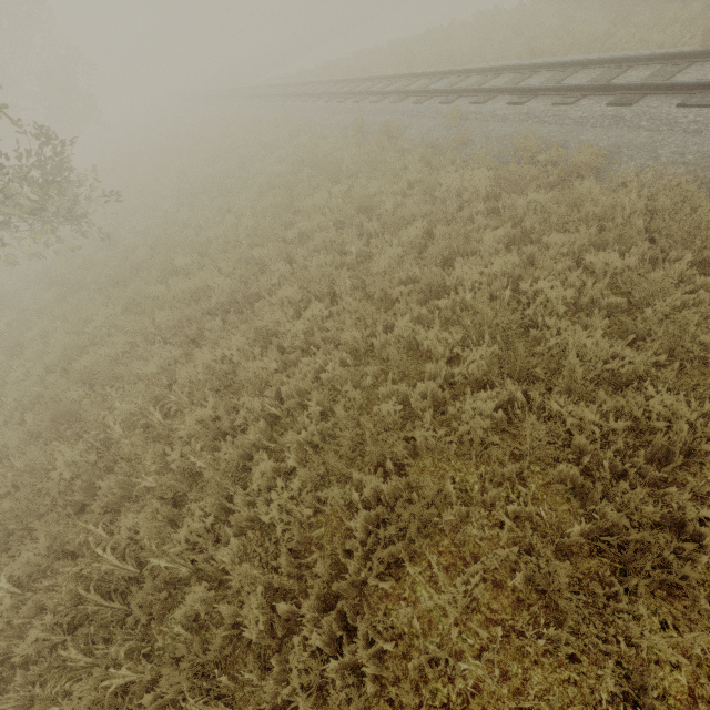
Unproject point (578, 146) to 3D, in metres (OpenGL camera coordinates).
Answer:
(3.94, 3.67, -6.26)

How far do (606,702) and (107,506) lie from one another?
5842 millimetres

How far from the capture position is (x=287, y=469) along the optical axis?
4492 millimetres

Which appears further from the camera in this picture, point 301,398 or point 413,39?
point 413,39

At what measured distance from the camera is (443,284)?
5480mm

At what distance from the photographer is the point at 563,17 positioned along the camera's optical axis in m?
14.3

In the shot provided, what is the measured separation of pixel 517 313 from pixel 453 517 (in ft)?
8.36

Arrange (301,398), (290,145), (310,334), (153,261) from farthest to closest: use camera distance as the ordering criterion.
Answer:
1. (290,145)
2. (153,261)
3. (310,334)
4. (301,398)

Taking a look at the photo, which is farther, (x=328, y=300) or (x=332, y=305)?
(x=332, y=305)

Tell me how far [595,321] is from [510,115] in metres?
6.73

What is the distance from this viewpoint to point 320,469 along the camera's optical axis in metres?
4.39

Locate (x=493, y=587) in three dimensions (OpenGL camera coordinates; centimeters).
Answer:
(121, -204, -312)

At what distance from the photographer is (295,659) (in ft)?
9.25

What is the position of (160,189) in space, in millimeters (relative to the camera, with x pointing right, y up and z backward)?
(-8132, 6928, -14828)

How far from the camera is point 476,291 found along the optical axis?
5.08 m

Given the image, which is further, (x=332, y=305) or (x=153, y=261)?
(x=153, y=261)

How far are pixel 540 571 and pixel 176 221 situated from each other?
13.0 meters

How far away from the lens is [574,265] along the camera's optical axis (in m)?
5.07

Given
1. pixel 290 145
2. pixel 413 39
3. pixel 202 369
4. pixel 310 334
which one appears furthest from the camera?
pixel 413 39

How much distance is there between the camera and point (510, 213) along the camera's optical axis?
6.60m
